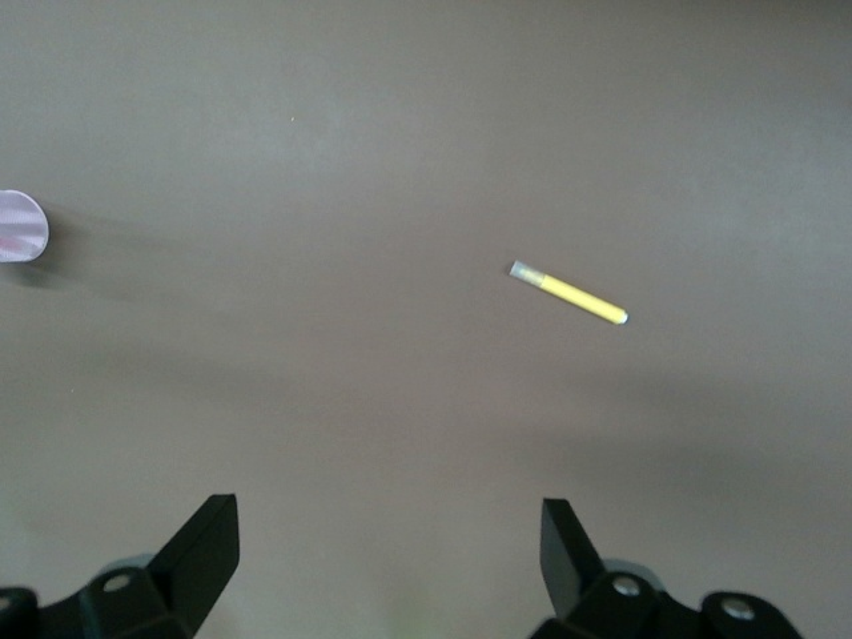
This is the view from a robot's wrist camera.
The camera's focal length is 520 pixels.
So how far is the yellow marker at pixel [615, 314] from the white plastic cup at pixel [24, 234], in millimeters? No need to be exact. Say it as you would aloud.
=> Six hundred forty-eight millimetres
